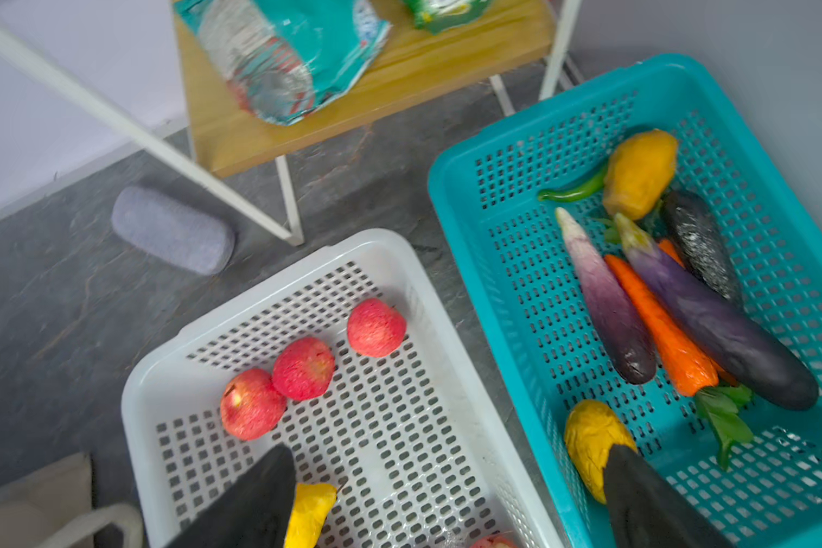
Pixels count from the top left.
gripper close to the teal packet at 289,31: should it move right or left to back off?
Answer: Right.
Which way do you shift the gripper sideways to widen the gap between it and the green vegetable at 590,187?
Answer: Left.
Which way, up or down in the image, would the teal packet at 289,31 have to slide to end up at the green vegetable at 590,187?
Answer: Down.
